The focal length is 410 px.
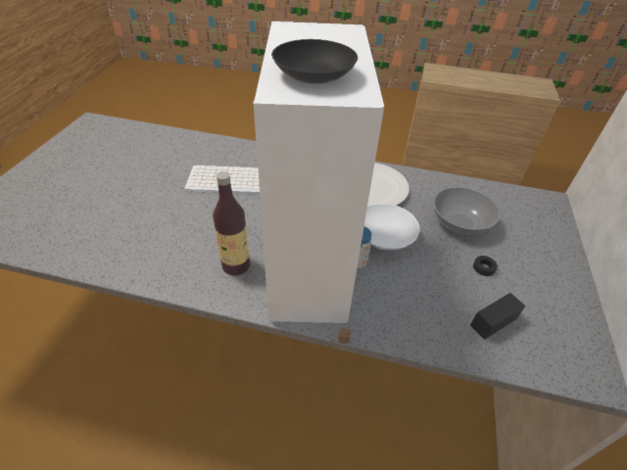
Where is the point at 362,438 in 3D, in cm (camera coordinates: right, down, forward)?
(18.9, 77.5, 157.5)

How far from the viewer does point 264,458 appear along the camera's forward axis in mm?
1511

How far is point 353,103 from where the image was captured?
615 mm

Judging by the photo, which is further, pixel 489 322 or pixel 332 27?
pixel 489 322

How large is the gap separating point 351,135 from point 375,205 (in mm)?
634

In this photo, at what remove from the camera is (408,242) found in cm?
118.1

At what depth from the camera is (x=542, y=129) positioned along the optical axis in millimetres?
2067

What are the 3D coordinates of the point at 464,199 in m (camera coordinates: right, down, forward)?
(0.480, -0.113, 1.310)

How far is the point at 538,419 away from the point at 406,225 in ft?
2.432

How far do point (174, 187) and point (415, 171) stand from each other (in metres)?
0.827

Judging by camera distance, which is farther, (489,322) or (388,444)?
(388,444)

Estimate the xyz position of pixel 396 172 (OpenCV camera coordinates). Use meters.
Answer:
(0.285, -0.214, 1.423)

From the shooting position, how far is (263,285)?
1078 millimetres

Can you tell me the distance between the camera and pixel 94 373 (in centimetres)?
171.9

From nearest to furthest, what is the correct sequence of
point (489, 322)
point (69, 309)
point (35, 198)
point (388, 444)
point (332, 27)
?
point (332, 27)
point (489, 322)
point (35, 198)
point (388, 444)
point (69, 309)

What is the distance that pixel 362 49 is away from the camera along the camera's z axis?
2.517 ft

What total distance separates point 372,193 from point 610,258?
67.5cm

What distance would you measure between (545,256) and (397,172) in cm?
52.3

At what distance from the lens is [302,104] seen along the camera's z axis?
1.989ft

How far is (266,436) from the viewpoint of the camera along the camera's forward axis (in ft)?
5.142

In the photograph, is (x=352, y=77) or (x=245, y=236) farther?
(x=245, y=236)

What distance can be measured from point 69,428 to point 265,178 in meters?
1.463

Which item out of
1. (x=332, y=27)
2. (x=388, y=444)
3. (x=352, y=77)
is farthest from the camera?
(x=388, y=444)
